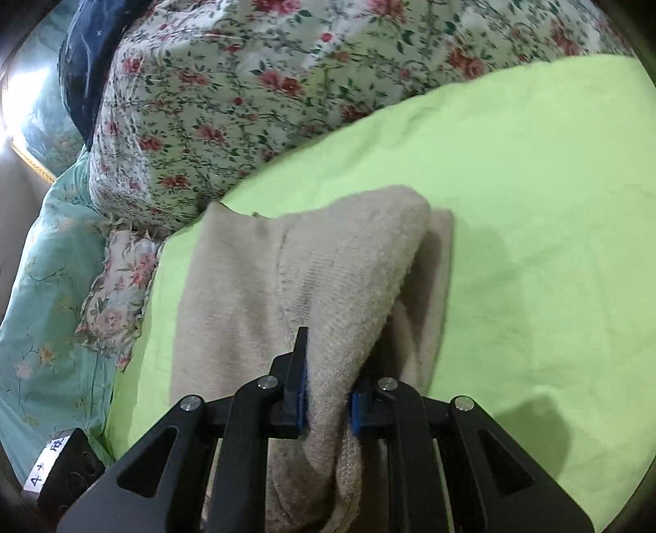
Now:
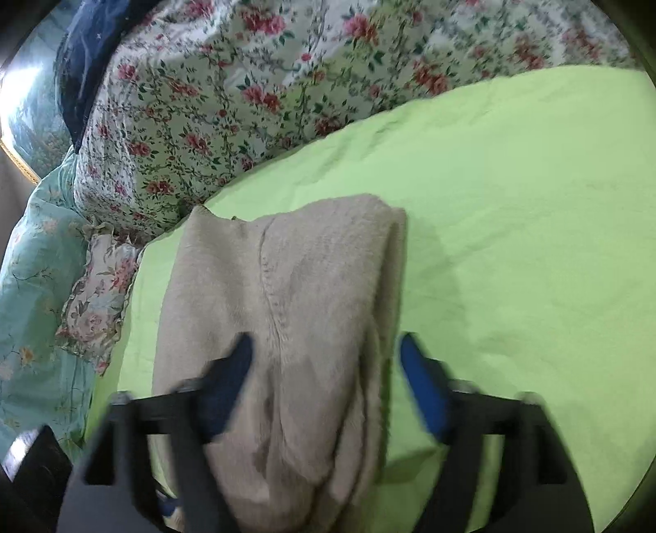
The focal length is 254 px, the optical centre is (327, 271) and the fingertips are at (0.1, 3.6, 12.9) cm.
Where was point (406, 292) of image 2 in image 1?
[451, 307]
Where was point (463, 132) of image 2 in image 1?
[504, 124]
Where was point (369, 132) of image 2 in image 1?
[401, 118]
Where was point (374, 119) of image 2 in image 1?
[406, 105]
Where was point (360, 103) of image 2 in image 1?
[389, 87]
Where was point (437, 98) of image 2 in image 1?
[473, 83]
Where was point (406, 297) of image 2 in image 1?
[451, 313]
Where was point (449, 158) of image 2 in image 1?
[496, 151]
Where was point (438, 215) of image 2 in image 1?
[488, 218]
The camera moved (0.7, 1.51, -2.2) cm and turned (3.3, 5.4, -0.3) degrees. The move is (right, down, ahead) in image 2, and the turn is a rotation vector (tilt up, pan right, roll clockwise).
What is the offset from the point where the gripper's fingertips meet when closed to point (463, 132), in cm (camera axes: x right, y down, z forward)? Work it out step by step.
Match in image 1: (504, 124)
Lens distortion: too large to triangulate
Estimated depth ~ 17.6 cm
Right of the camera ~ 12.0 cm
Down from the camera ~ -12.2 cm
Offset = (right, down, depth) - fingertips = (12.0, -12.2, 17.6) - (0.1, 3.6, 12.9) = (11.9, -15.8, 4.7) cm
Between the fingers? no
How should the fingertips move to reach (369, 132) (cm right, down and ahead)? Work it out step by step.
Match in image 1: (401, 118)
Lens distortion: too large to triangulate
Estimated depth ~ 24.4 cm
Right of the camera ~ 4.5 cm
Down from the camera ~ -15.1 cm
Offset = (right, down, depth) - fingertips = (4.5, -15.1, 24.4) - (0.1, 3.6, 12.9) = (4.4, -18.7, 11.5) cm
Between the fingers? no
